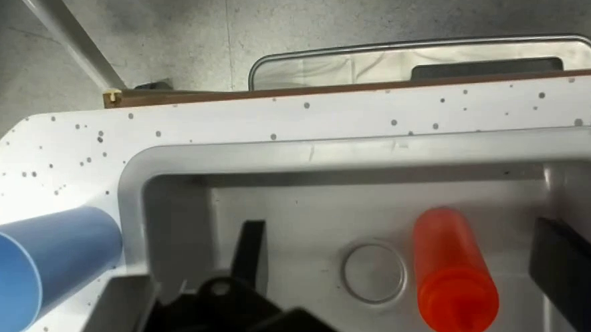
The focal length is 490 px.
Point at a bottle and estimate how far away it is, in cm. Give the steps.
Location: (456, 288)
Endpoints: (417, 288), (483, 261)
Apparent size = sqrt((483 - 417)^2 + (288 - 261)^2) = 71 px
Physical size ≈ 2.9 cm
Depth = focal length * physical size / apparent size = 490 * 2.9 / 71 = 20.0 cm
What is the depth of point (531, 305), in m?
0.260
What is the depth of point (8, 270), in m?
0.229
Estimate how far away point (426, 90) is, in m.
0.207
